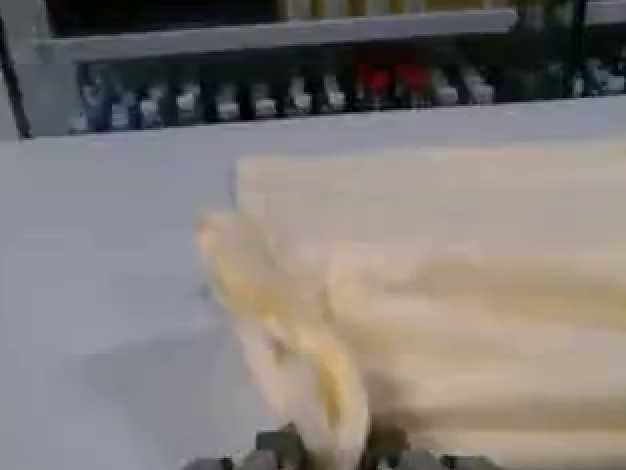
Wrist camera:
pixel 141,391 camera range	0.255 m
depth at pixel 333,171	0.439 m
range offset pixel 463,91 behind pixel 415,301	1.085 m
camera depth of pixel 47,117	1.260 m
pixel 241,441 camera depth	0.229 m
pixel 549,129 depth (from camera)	0.503 m
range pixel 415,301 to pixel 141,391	0.122 m
